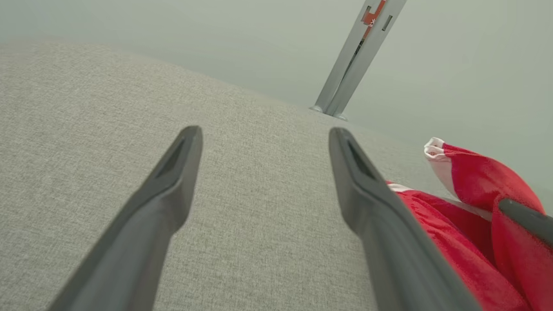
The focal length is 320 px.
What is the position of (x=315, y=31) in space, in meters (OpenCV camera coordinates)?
(0.088, -0.276, 0.674)

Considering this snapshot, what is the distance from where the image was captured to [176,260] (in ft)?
0.712

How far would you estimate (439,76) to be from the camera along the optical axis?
28.64 inches

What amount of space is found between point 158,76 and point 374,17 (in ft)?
1.602

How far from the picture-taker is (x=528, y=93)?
2.449 ft

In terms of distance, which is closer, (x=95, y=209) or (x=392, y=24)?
(x=95, y=209)

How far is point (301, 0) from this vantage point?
635 mm

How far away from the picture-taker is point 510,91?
2.439 ft

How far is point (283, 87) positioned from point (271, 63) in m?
0.071

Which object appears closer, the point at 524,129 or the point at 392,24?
the point at 392,24

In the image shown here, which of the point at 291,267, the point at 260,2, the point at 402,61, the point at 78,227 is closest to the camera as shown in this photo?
the point at 78,227

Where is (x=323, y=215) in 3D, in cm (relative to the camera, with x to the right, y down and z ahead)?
(4.3, 5.3, 29.4)

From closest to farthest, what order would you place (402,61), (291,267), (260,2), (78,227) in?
(78,227) < (291,267) < (260,2) < (402,61)

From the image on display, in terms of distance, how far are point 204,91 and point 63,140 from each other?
183 millimetres

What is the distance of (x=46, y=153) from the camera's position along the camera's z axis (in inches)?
9.41

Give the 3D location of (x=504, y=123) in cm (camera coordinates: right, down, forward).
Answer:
(56.7, -8.1, 79.6)

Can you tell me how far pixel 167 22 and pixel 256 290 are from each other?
639 mm

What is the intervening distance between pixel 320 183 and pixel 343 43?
0.471 m

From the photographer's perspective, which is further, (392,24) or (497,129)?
(497,129)

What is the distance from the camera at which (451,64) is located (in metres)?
0.710

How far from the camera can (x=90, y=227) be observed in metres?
0.211

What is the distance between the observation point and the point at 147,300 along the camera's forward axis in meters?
0.068

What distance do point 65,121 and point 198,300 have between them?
0.200 m
